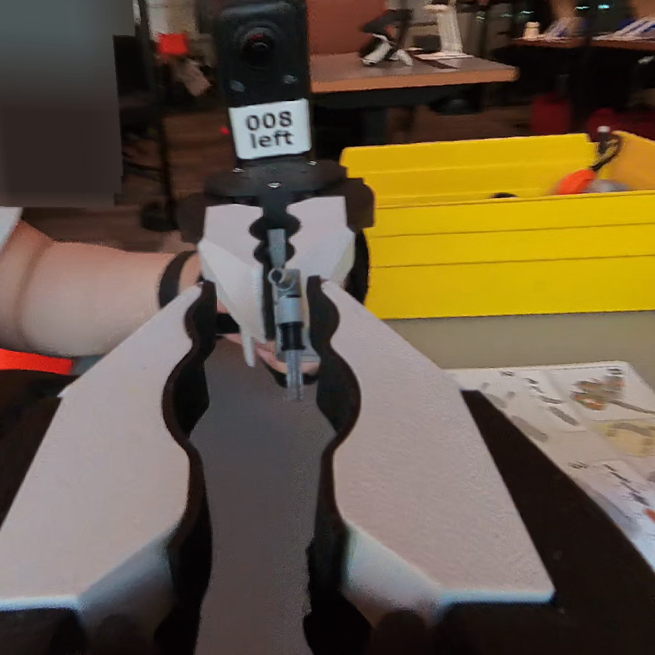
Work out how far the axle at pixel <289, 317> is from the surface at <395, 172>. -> Best guess: 18.6 in.
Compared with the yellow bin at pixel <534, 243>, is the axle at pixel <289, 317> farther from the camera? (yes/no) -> no
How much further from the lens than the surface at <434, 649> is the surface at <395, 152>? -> It's 20.4 in deeper.
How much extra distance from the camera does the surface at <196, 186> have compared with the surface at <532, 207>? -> Depth difference is 125.2 in.
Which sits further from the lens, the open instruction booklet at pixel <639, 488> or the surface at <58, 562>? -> Looks like the open instruction booklet at pixel <639, 488>.
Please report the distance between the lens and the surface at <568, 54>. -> Its depth is about 156.3 in.
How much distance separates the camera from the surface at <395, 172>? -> About 23.3 in from the camera.
